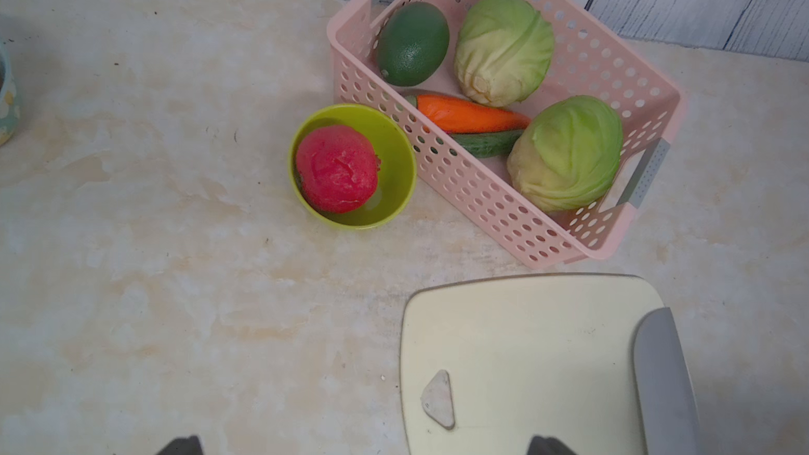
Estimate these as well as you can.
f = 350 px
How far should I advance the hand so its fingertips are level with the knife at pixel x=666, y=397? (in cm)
17.6 centimeters.
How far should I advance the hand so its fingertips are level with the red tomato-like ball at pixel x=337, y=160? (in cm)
21.3 centimeters.
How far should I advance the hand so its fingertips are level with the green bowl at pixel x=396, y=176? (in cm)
25.1 centimeters.
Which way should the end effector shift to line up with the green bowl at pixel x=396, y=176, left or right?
Right.
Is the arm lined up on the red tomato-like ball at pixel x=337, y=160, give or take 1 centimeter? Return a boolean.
False
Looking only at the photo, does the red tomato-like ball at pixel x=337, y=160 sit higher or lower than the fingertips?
Higher.
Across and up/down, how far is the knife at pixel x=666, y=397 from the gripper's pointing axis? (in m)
Right 0.300 meters, then down 0.181 meters.
